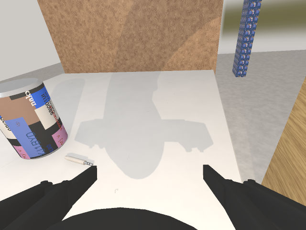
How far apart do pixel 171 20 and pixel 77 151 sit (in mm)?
524

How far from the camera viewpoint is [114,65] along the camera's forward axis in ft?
2.249

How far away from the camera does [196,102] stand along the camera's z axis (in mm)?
356

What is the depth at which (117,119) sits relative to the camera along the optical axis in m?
0.323

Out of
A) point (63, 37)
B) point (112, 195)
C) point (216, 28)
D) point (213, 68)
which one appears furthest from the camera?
point (63, 37)

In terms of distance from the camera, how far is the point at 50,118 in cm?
23.5

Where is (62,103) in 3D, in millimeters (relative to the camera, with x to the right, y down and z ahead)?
(-252, -33, 427)

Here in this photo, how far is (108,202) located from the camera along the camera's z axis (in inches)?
6.71

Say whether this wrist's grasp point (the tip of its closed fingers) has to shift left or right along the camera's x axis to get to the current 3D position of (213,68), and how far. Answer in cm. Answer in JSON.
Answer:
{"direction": "right", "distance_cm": 23.3}

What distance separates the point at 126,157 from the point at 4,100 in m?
0.169

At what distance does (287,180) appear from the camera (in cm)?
58.1

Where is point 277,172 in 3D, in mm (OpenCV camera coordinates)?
(528, 241, 649)

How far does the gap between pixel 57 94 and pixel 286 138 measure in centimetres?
85.1

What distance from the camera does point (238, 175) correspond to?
0.604 ft

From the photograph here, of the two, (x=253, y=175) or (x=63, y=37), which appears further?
(x=253, y=175)

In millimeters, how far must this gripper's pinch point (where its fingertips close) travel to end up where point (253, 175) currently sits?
1043

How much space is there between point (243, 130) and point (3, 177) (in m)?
1.460

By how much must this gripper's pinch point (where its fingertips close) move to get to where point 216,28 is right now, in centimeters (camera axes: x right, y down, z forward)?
(22.0, -35.0, 37.1)

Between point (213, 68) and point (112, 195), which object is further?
point (213, 68)

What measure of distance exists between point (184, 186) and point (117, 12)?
24.86 inches

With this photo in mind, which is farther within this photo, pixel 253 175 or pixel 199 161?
pixel 253 175

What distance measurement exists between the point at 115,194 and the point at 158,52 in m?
0.554

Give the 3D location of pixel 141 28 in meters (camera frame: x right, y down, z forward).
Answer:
(-0.043, -0.325, 0.582)

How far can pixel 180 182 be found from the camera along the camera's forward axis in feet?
0.599

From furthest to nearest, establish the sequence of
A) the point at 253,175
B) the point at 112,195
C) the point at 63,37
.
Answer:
1. the point at 253,175
2. the point at 63,37
3. the point at 112,195

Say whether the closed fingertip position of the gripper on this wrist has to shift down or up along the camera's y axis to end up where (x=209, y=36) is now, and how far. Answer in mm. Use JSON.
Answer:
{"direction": "up", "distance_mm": 330}

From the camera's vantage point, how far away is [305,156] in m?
0.494
